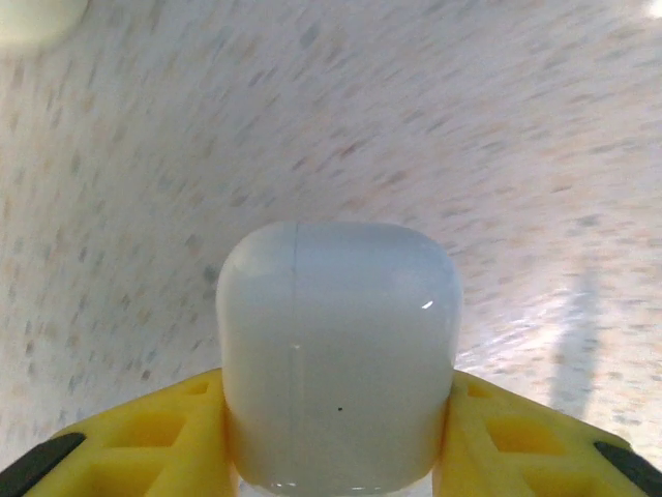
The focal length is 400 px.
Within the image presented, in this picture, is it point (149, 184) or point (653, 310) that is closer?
point (149, 184)

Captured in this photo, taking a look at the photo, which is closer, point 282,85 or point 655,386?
point 282,85

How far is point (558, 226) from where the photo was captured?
14.5cm

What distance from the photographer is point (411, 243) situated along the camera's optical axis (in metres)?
0.07

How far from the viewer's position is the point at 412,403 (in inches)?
2.74

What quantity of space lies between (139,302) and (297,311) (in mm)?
92

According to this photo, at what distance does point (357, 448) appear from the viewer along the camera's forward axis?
0.07 metres

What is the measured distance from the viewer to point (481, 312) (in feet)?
0.48

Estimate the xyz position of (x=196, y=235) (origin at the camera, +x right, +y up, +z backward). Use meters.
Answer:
(-0.045, 0.004, -0.134)

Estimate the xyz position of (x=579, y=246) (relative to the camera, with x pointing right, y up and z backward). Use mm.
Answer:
(92, 0, -147)

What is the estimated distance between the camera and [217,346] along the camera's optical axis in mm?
139

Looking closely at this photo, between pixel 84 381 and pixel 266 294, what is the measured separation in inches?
4.31

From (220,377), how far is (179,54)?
103mm

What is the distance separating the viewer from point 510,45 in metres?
0.14

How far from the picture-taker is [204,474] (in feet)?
0.20

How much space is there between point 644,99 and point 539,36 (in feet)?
0.15

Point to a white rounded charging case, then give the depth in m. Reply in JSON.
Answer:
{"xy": [338, 352], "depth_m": 0.066}
